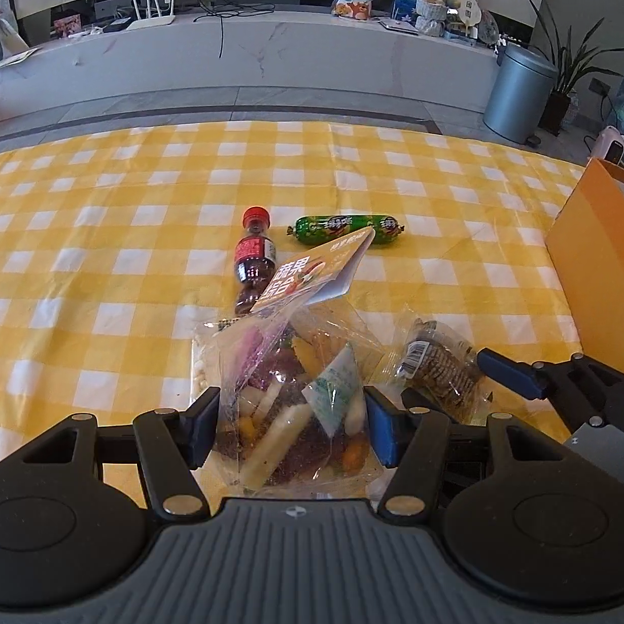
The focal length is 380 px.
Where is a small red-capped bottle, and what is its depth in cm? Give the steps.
Location: (255, 255)
Opposite edges: (234, 261), (275, 261)
Size in the image = 275 - 234 = 41 px
Actual size ≈ 2.8 cm
Depth = focal length × actual size / size in the image = 380 × 2.8 / 41 = 26.0 cm
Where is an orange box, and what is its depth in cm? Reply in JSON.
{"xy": [618, 246], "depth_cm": 21.5}
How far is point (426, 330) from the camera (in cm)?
23.8
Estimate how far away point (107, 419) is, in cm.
20.9
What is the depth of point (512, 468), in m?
0.065
